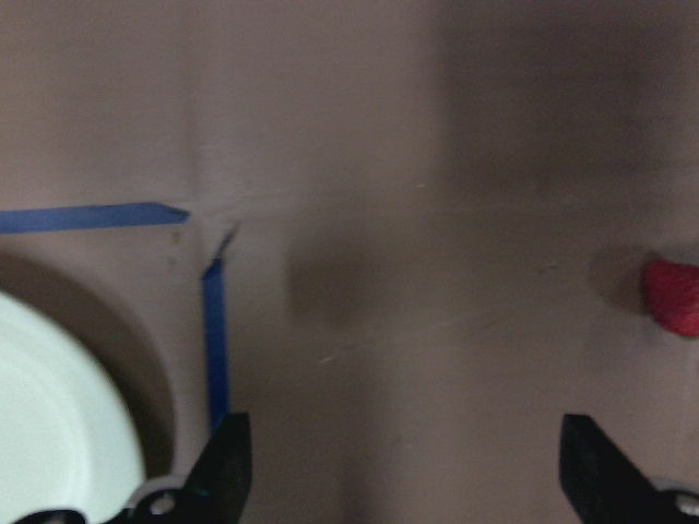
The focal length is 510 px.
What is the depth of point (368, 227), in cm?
21.5
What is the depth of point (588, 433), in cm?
13.2
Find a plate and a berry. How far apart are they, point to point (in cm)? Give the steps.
Plate: pixel (56, 436), depth ≈ 21.2 cm
Berry: pixel (673, 295), depth ≈ 22.5 cm
Offset across the image ≈ 27.4 cm
Depth offset = 22.5 - 21.2 = 1.3 cm
Straight-line distance = √(offset across the image² + depth offset²) = √(27.4² + 1.3²) = 27.4 cm
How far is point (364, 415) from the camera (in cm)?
22.9
